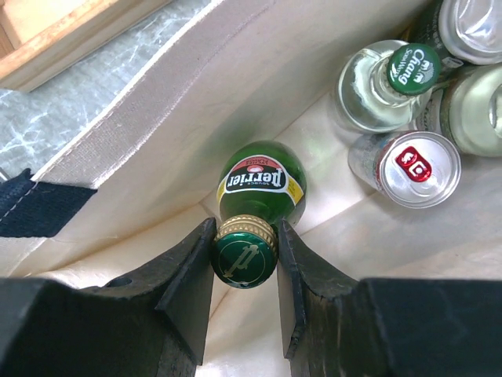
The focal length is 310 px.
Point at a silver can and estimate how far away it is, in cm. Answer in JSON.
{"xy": [411, 165], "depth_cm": 20.4}
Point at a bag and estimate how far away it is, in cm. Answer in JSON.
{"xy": [197, 101], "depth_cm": 13.4}
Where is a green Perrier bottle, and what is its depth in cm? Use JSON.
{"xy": [263, 177], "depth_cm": 17.3}
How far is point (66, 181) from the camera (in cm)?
12.2
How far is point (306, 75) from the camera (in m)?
0.213
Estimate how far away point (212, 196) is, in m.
0.354
